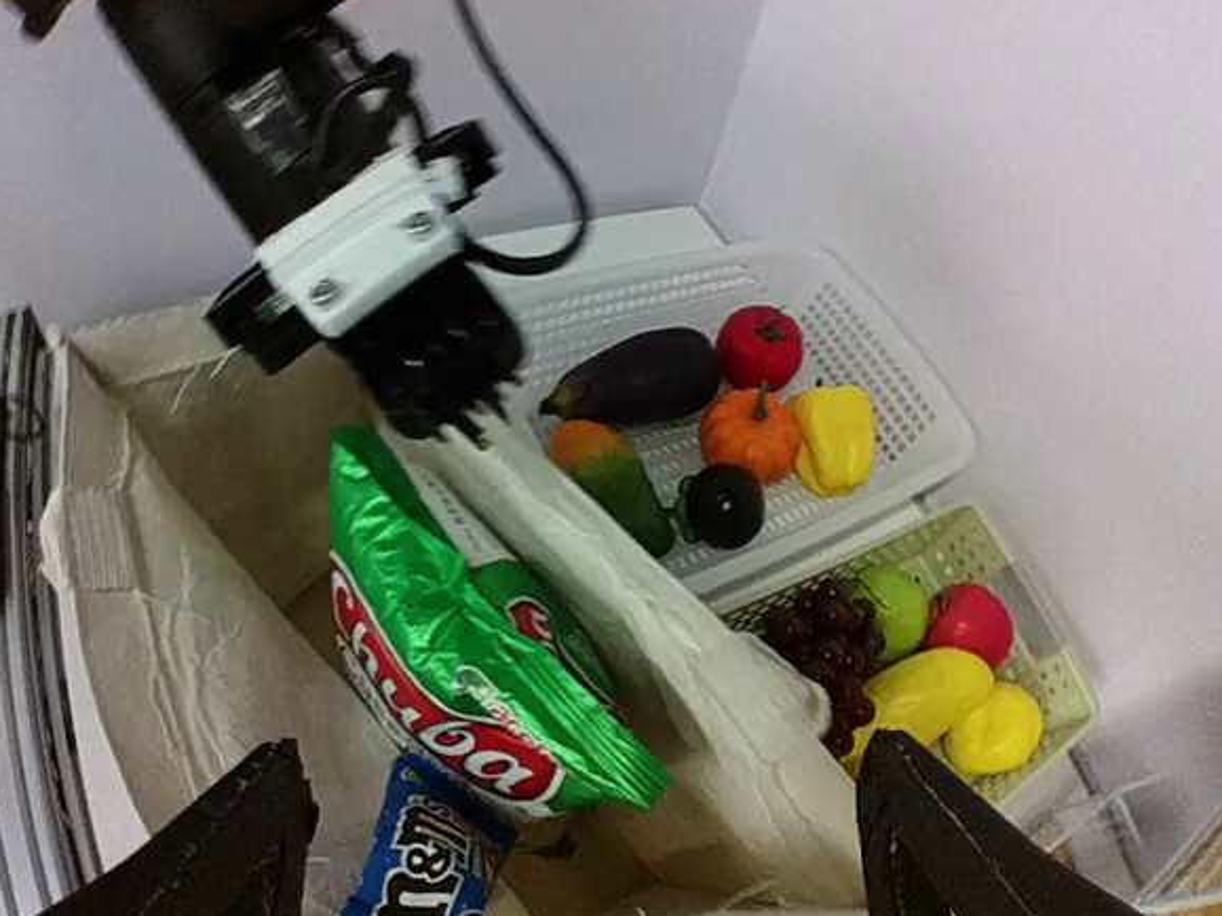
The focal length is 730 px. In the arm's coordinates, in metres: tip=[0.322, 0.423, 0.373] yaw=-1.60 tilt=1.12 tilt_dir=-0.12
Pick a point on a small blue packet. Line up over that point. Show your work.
Small blue packet: at (442, 849)
Going straight down, the gripper lands at: (495, 856)
Gap right in the image ≈ -0.020 m
Gap up in the image ≈ 0.000 m
Image right, in the arm's axes = (cos(yaw), sin(yaw)) = (cos(-1.60), sin(-1.60)) = (-0.029, -1.000)
Image up, in the arm's axes = (-sin(yaw), cos(yaw)) = (1.000, -0.029)
Move = gap right × image right + gap up × image up = -0.020 × (-0.029, -1.000) + 0.000 × (1.000, -0.029) = (0.001, 0.020) m
Goal = tip + move = (0.322, 0.423) + (0.001, 0.020) = (0.323, 0.443) m
Distance to move = √(0.001² + 0.020²) = 0.02002 m
Lined up already (within 0.02 m)? 0.02002 ≥ 0.02, so no
